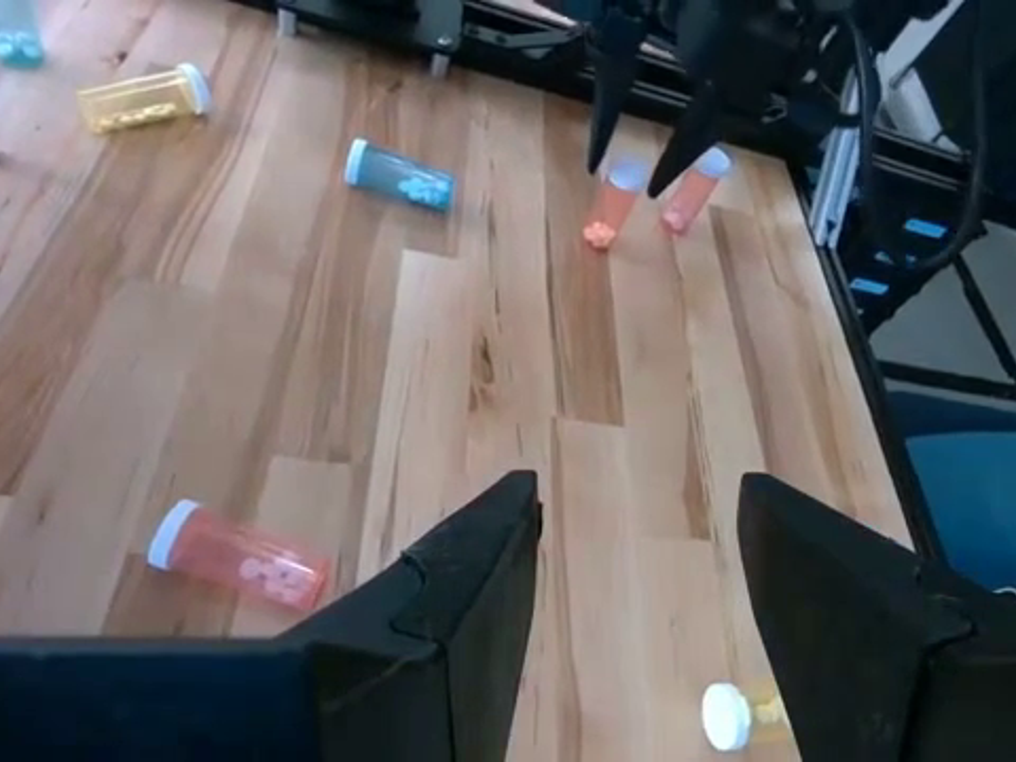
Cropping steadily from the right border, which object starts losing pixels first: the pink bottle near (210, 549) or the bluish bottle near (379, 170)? The bluish bottle
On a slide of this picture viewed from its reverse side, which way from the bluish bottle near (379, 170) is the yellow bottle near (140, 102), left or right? Right
